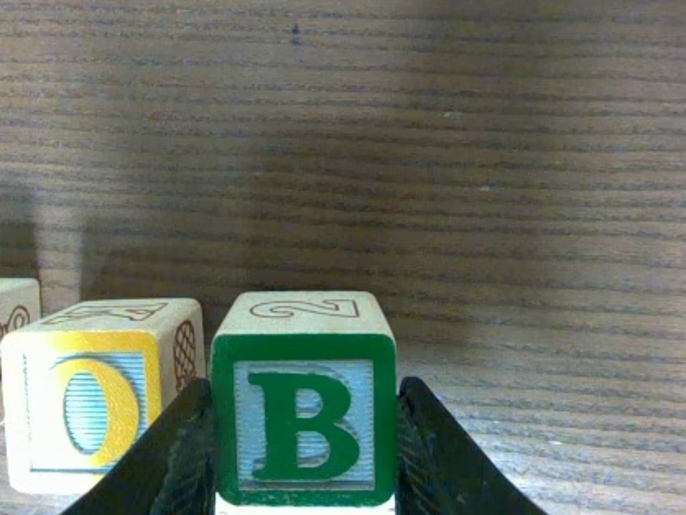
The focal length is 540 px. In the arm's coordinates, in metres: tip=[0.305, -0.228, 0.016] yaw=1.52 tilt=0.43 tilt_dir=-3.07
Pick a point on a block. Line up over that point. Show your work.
Block: pixel (303, 347)
Going straight down, the gripper lands at: (290, 411)
Offset right in the picture ≈ 0.002 m
Offset up in the picture ≈ 0.015 m
Picture right, in the arm's axes = (cos(yaw), sin(yaw)) = (cos(1.52), sin(1.52)) = (0.051, 0.999)
Picture up, in the arm's axes = (-sin(yaw), cos(yaw)) = (-0.999, 0.051)
Move = offset right × picture right + offset up × picture up = 0.002 × (0.051, 0.999) + 0.015 × (-0.999, 0.051) = (-0.015, 0.003) m
Goal = tip + move = (0.305, -0.228) + (-0.015, 0.003) = (0.290, -0.225) m
Distance to move = √((-0.015)² + 0.003²) = 0.015 m
Lined up to begin with (within 0.02 m)? 0.015 < 0.02, so yes
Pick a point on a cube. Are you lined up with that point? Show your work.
Cube: pixel (99, 364)
Going straight down, the gripper lands at: (290, 411)
Offset right in the picture ≈ -0.033 m
Offset up in the picture ≈ 0.008 m
Picture right, in the arm's axes = (cos(yaw), sin(yaw)) = (cos(1.52), sin(1.52)) = (0.051, 0.999)
Picture up, in the arm's axes = (-sin(yaw), cos(yaw)) = (-0.999, 0.051)
Move = offset right × picture right + offset up × picture up = -0.033 × (0.051, 0.999) + 0.008 × (-0.999, 0.051) = (-0.010, -0.033) m
Goal = tip + move = (0.305, -0.228) + (-0.010, -0.033) = (0.295, -0.261) m
Distance to move = √((-0.010)² + (-0.033)²) = 0.034 m
Lined up (within 0.02 m)? 0.034 ≥ 0.02, so no
